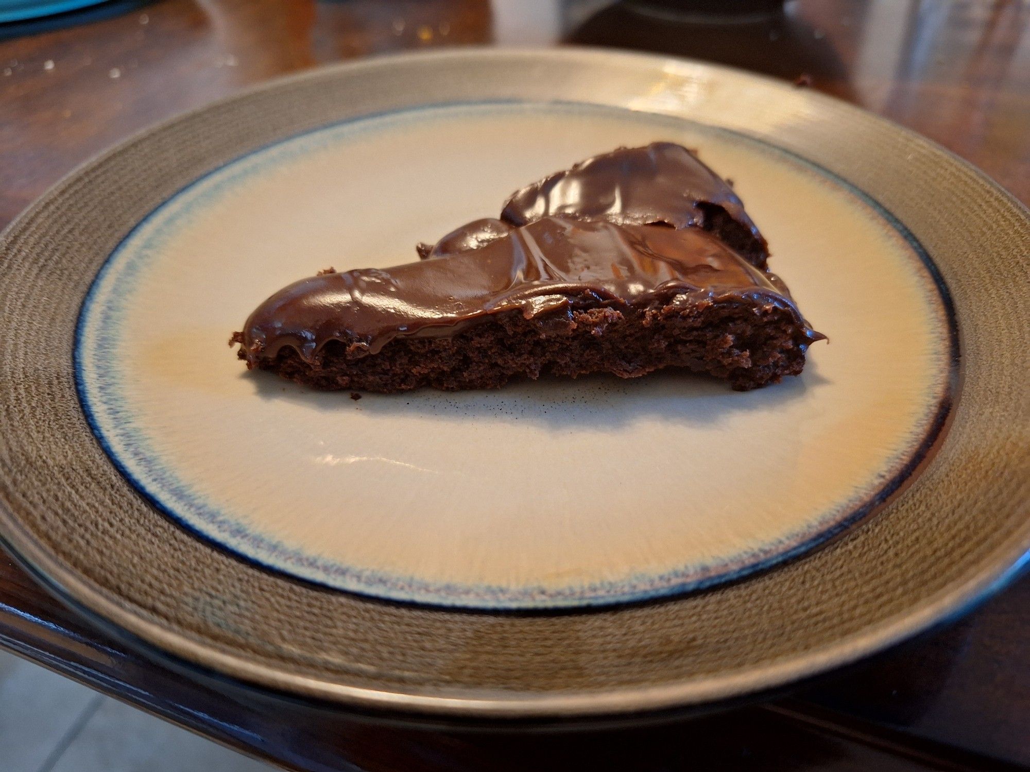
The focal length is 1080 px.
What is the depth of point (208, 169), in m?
0.266
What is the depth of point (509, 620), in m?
0.170
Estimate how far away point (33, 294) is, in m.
0.220
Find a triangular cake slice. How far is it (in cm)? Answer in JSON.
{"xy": [553, 291], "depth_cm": 21.3}
